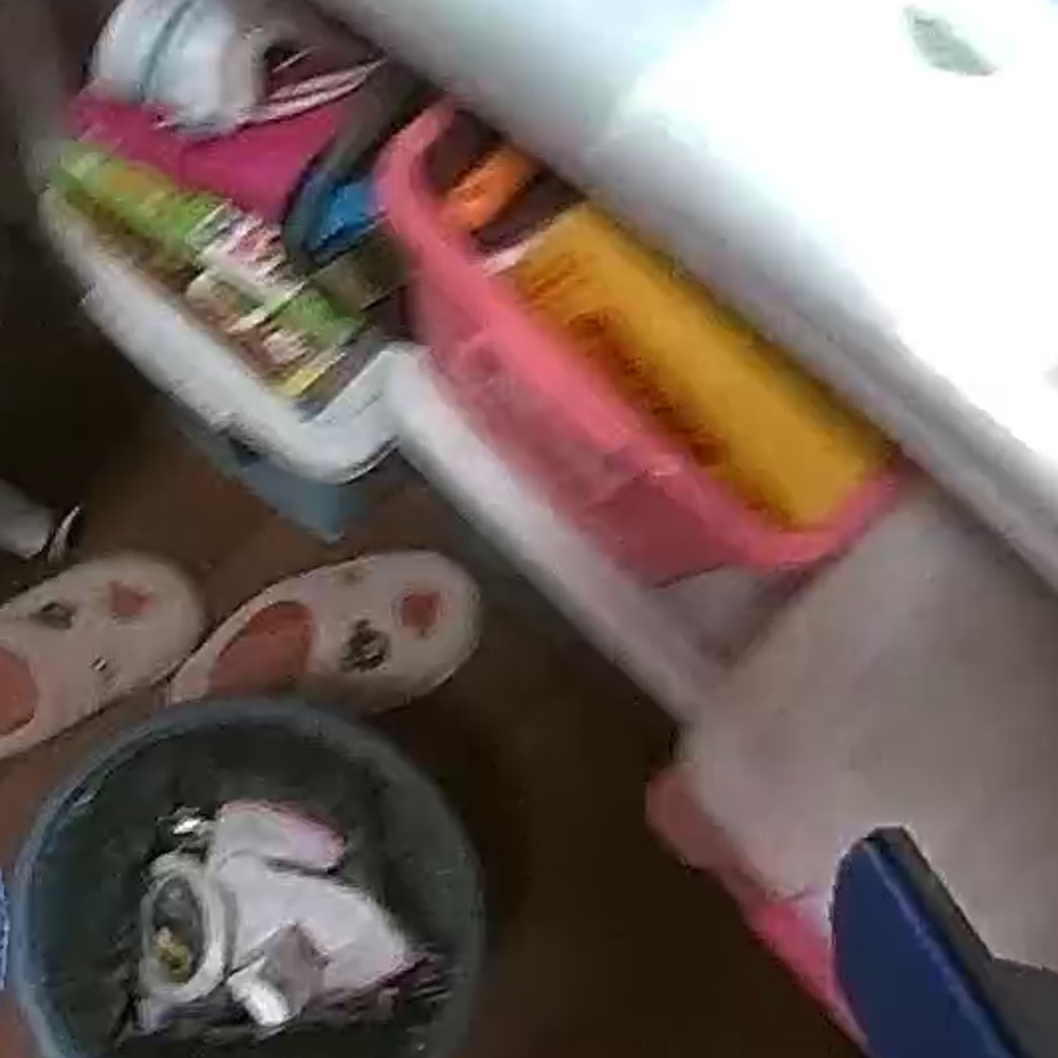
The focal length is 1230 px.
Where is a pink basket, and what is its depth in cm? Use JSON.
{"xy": [638, 493], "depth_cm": 54.8}
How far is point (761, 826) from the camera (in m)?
0.466
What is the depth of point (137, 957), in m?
0.786
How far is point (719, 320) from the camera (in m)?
0.487
